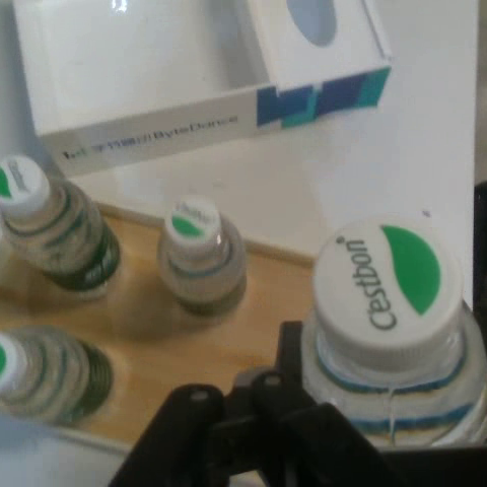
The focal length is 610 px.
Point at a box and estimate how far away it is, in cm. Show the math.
Pixel: (198, 72)
Edges: (27, 87), (383, 87)
Size in the image = 383 − 27 = 356 px
Physical size ≈ 31.8 cm
Distance from the camera = focal length × physical size ÷ size in the image = 610 × 31.8 ÷ 356 = 54.5 cm
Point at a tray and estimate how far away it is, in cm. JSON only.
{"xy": [259, 304], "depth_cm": 53.2}
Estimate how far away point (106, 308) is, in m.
0.526
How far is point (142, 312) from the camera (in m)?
0.526
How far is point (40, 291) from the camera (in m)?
0.527
